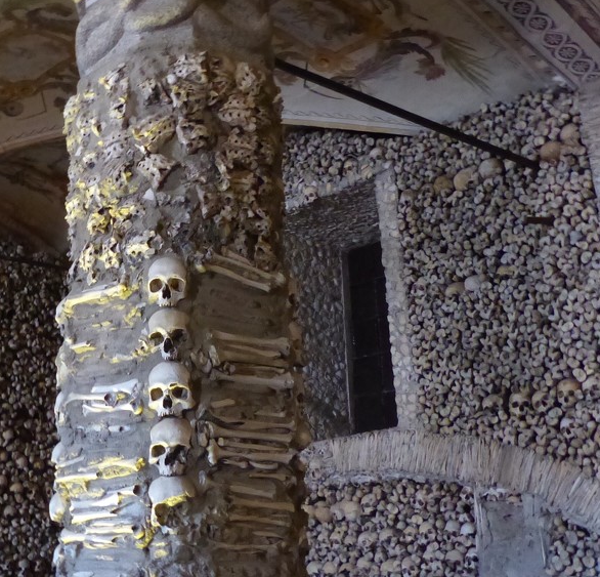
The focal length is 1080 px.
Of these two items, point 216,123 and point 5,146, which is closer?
point 216,123

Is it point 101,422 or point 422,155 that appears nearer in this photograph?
point 101,422

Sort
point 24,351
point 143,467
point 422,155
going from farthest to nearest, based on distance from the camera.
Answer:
1. point 24,351
2. point 422,155
3. point 143,467

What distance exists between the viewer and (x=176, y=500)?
8.39 ft

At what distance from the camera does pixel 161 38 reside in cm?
296

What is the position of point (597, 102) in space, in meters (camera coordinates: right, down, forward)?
(1.40, -0.87, 5.12)

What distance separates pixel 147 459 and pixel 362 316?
3.94 meters

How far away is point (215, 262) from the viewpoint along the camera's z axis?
275 cm

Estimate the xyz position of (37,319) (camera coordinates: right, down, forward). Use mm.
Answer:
(-1755, 207, 7111)

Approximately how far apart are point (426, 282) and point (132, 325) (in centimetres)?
310

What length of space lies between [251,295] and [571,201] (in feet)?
8.88

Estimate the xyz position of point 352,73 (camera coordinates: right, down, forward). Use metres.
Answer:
(0.28, -1.14, 5.68)

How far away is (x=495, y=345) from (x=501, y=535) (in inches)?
34.9

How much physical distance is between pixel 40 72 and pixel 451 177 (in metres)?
2.26

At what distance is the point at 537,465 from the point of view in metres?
4.96

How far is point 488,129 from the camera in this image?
5565 mm

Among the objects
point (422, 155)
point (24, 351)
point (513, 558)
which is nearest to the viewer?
point (513, 558)

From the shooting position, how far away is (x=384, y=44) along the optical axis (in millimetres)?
5412

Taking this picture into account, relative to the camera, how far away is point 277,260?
2.92 meters

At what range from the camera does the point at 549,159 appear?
17.2 ft

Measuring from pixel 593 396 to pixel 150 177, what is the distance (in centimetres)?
276

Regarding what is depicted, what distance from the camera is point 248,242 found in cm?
286

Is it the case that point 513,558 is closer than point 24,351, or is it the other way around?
point 513,558
